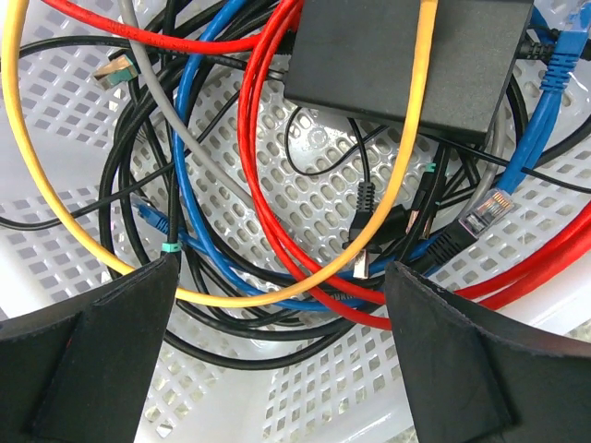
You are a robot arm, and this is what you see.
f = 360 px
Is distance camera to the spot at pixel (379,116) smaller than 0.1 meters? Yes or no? no
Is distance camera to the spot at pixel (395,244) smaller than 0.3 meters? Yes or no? yes
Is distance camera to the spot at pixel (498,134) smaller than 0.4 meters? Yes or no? yes
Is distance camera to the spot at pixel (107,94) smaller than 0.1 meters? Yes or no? no
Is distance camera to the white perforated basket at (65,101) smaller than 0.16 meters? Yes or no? no
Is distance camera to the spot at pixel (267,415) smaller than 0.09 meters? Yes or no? no
